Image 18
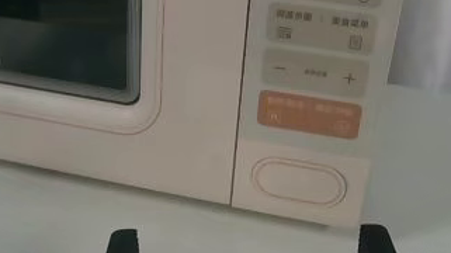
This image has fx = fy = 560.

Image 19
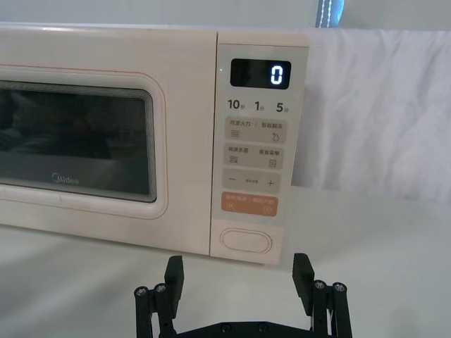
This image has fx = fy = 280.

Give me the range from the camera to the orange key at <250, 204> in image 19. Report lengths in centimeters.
About 28.6 cm from the camera.
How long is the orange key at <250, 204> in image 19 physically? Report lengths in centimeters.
Around 5.6 cm long.
